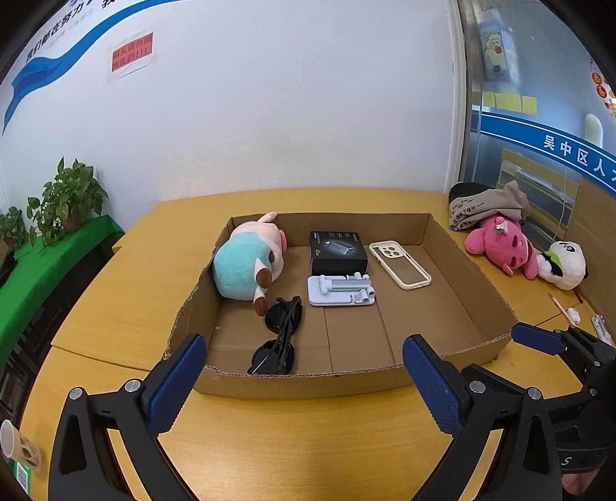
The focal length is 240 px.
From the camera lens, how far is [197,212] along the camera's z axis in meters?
0.756

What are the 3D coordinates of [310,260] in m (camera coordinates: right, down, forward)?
(0.004, 0.019, 0.450)

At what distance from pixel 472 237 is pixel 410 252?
212 mm

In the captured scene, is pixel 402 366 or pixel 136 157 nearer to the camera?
pixel 402 366

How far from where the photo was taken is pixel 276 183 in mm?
945

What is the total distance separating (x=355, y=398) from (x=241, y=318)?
0.675ft

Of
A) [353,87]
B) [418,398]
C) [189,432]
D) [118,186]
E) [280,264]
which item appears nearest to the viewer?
[189,432]

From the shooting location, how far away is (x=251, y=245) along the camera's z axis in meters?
0.347

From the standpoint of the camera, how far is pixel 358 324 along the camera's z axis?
0.339 meters

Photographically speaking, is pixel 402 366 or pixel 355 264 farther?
pixel 355 264

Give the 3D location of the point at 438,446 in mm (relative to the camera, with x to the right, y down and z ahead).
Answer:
(152, 221, 170)

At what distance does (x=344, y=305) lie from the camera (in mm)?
374

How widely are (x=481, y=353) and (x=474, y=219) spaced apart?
51.1cm

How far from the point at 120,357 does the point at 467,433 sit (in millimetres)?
429

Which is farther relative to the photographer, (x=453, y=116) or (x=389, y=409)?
(x=453, y=116)

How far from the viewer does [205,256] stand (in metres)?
0.515

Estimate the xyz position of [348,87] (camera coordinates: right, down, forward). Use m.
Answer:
(0.158, -0.632, 0.755)

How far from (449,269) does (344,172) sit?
65.0 cm

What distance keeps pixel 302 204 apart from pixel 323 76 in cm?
51.8

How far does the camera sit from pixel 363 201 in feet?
2.686

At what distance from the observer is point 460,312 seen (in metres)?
0.348

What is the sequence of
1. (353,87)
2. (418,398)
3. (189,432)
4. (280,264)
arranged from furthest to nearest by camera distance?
(353,87) > (280,264) > (418,398) > (189,432)

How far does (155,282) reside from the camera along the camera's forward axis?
427 millimetres
